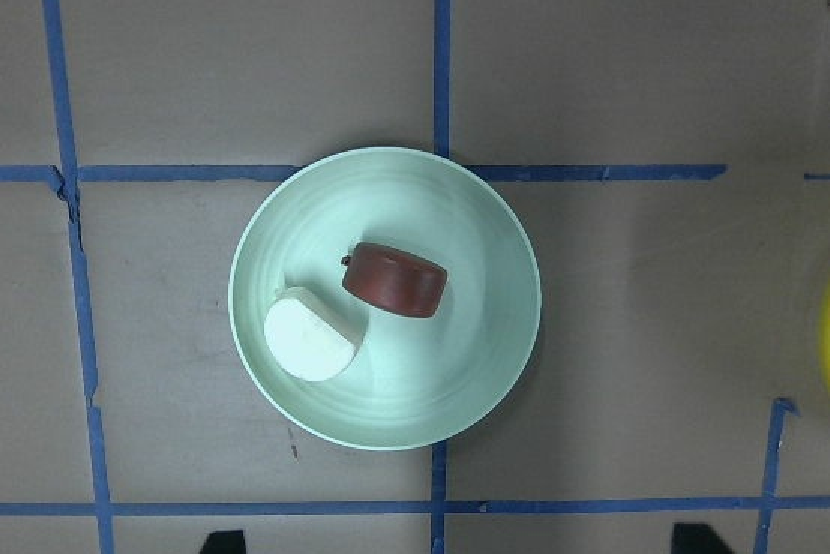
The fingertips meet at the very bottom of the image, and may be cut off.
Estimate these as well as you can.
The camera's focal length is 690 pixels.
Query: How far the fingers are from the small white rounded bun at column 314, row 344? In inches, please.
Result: 11.2 inches
